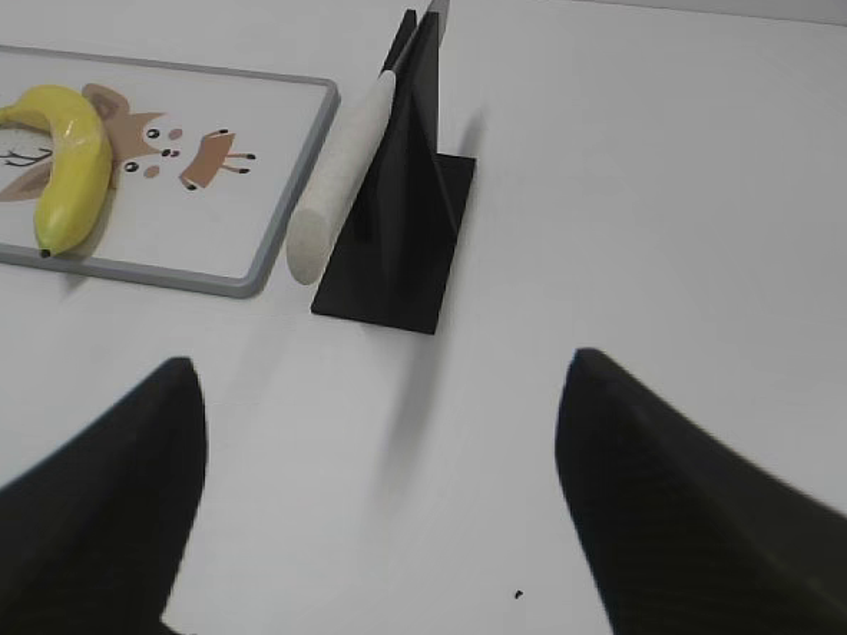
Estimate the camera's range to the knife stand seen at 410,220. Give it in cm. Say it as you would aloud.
forty-three centimetres
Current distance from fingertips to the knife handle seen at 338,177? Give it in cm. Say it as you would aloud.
nineteen centimetres
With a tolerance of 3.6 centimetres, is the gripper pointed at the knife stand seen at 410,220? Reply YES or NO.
NO
